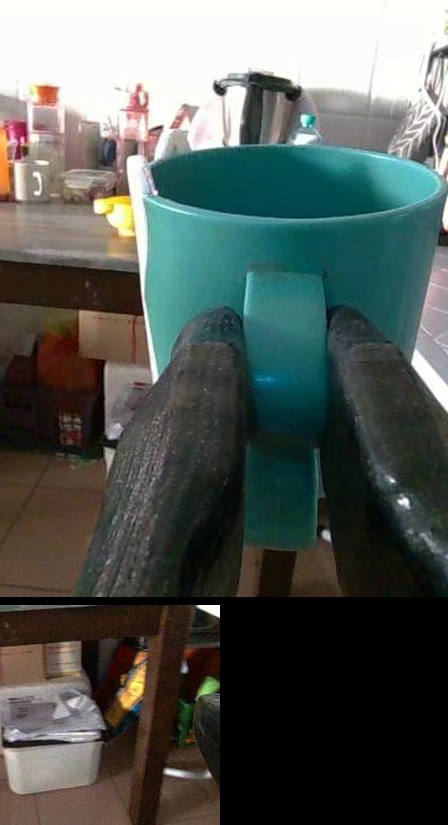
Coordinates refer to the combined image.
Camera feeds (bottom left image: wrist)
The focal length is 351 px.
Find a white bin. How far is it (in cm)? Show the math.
Position in the image: (51, 746)
Endpoints: (6, 772), (100, 765)
Size in pixels = √((100 - 6)² + (772 - 765)²) = 94 px
Physical size ≈ 29.9 cm
Distance = focal length × physical size / size in pixels = 351 × 29.9 / 94 = 111.6 cm
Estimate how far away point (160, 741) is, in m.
0.879
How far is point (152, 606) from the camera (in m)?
0.704
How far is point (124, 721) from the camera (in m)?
1.252
